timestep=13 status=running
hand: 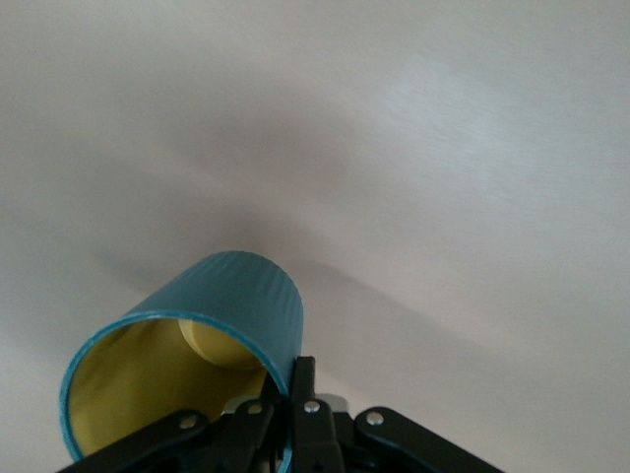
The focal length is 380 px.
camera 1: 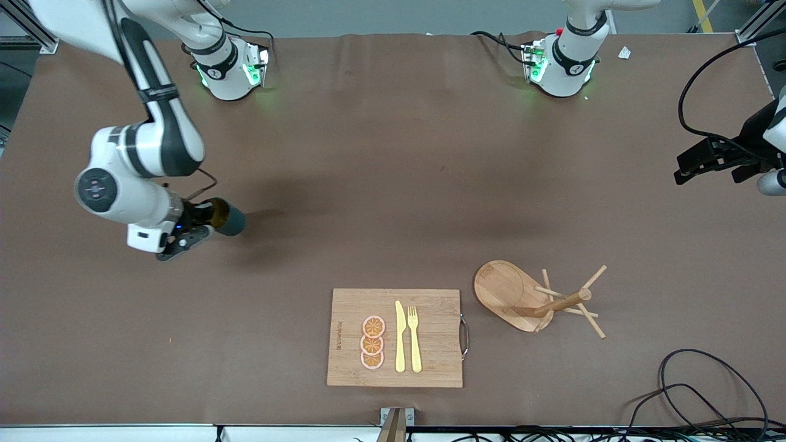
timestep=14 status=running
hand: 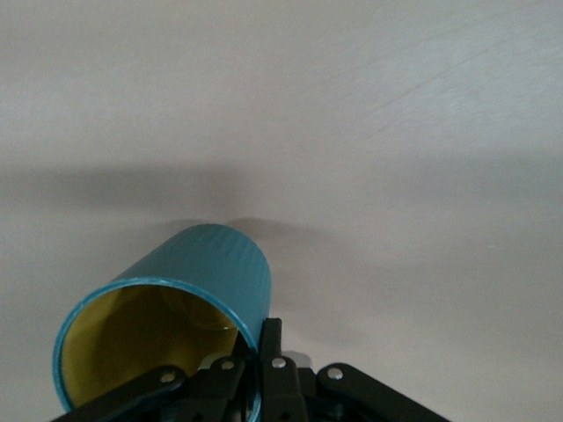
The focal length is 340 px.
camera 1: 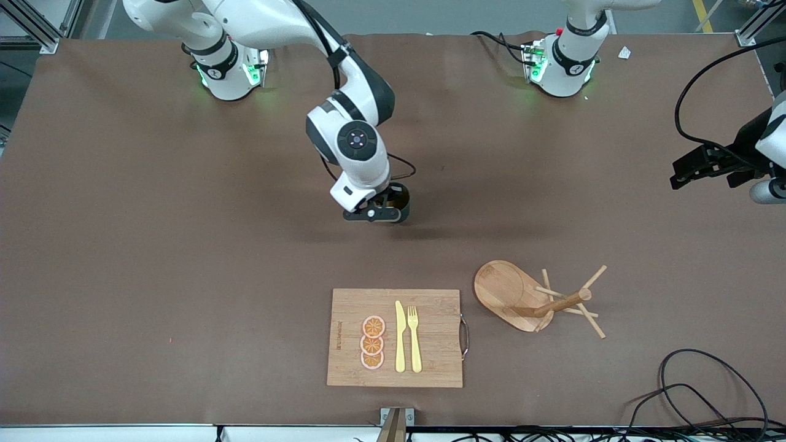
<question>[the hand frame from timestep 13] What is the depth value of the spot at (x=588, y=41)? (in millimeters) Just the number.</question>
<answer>213</answer>
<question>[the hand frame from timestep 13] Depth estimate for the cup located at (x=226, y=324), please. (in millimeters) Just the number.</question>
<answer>128</answer>
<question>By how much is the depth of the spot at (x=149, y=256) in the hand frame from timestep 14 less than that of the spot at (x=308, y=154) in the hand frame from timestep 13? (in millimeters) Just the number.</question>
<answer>87</answer>
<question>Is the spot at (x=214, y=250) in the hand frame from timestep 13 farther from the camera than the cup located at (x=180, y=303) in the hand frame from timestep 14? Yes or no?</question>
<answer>yes</answer>
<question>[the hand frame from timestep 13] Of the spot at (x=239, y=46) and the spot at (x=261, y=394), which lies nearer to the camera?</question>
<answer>spot at (x=261, y=394)</answer>
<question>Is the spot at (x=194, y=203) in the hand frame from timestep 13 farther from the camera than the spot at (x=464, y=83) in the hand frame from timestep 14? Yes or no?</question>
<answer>yes</answer>
